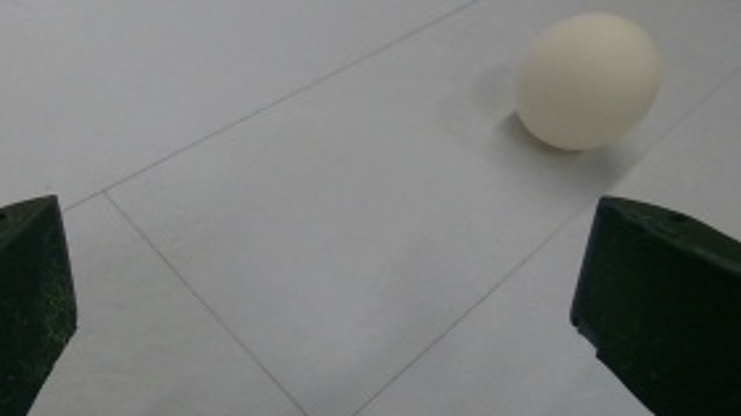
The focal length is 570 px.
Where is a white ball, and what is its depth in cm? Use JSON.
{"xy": [589, 82], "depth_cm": 16.2}
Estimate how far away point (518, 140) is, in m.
0.188
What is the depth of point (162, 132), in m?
0.176
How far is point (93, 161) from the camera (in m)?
0.167
